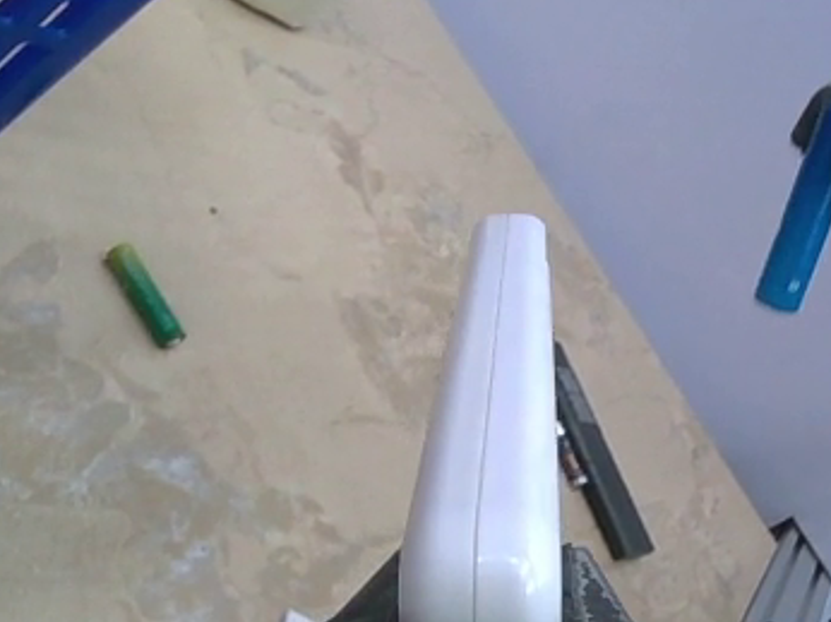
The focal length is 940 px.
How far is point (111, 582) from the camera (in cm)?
29.1
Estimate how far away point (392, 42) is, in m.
0.71
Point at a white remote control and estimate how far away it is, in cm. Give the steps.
Location: (491, 479)
Opposite edges: (402, 558), (560, 558)
Size in the image = 560 - 402 = 158 px
Real size ≈ 1.6 cm
Depth = focal length * real size / size in the image = 940 * 1.6 / 158 = 9.5 cm
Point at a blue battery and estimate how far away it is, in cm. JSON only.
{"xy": [805, 214], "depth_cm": 18.7}
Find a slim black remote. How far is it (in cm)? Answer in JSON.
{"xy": [596, 459], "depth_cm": 58.3}
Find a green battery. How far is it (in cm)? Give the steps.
Location: (145, 294)
Opposite edges: (113, 246), (174, 344)
Size in the image = sqrt((174 - 113)^2 + (344 - 246)^2) = 115 px
Real size ≈ 4.5 cm
Depth = focal length * real size / size in the image = 940 * 4.5 / 115 = 36.8 cm
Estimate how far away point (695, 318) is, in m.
0.83
